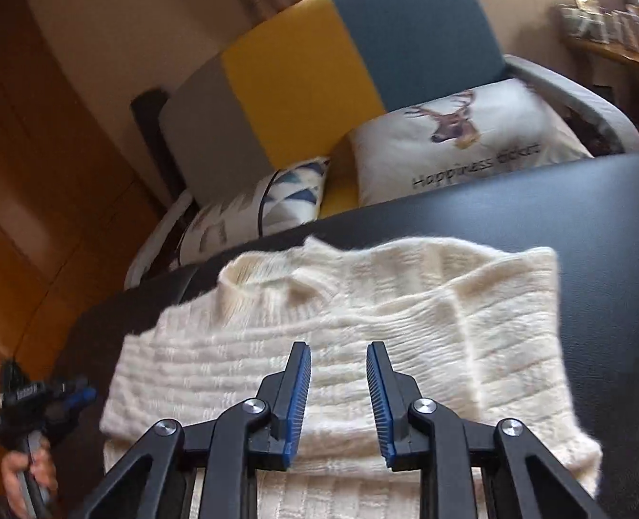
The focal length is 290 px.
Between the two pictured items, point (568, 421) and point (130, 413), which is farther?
point (130, 413)

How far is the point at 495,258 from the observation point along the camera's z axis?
0.186 metres

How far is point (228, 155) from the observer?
2.986ft

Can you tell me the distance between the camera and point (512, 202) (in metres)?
0.233

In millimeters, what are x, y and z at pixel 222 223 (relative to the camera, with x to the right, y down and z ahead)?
(-258, -95, 754)

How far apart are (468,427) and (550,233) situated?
207 mm

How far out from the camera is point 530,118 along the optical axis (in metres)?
0.432

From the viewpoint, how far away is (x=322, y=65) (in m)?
0.673

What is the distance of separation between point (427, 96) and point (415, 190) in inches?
12.69

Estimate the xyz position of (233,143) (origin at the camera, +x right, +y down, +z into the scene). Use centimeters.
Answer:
(-28.4, -37.7, 88.2)

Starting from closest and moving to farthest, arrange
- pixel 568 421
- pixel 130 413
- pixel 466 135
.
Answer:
pixel 568 421 < pixel 130 413 < pixel 466 135

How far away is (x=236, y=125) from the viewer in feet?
2.752

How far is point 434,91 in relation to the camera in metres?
0.637

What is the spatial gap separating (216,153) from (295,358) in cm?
96.5

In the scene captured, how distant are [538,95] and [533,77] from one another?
4.6 cm

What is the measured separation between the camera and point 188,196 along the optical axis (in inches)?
40.70

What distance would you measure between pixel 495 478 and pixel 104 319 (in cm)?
78.7

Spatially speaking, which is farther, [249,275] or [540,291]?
[249,275]

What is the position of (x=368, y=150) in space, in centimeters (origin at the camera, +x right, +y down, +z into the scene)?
(10.7, -24.6, 62.9)

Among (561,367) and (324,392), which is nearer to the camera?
(561,367)

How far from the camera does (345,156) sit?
0.800 m

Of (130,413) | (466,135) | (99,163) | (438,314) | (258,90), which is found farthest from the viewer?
(99,163)

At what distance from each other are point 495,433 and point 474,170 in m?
0.549
